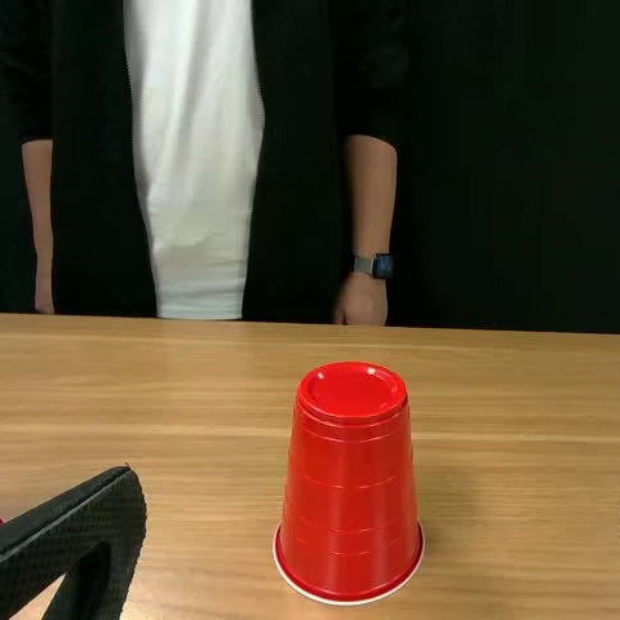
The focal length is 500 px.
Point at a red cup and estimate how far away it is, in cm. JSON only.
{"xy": [348, 545], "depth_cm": 27.3}
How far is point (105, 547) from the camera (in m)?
0.083
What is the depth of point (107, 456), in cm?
39.1
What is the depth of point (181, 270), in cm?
66.3
